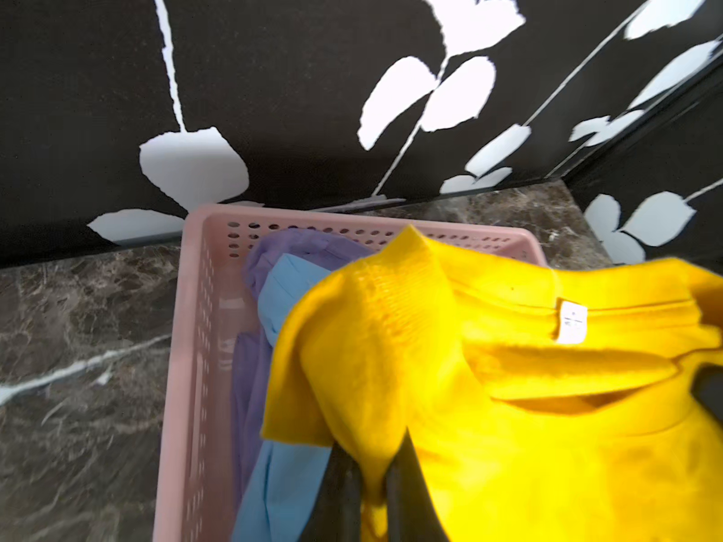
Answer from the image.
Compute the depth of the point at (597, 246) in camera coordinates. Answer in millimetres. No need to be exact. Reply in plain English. I'd say 515 millimeters.
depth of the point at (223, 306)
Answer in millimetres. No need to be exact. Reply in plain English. 272 millimeters, roughly.
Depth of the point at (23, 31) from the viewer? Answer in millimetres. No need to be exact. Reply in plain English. 140 millimeters from the camera.
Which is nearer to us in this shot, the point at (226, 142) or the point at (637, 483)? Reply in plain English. I'd say the point at (637, 483).
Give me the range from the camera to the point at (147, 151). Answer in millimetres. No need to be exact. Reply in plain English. The depth is 215 millimeters.
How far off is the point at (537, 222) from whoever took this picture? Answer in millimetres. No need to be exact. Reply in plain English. Estimated at 481 millimeters.
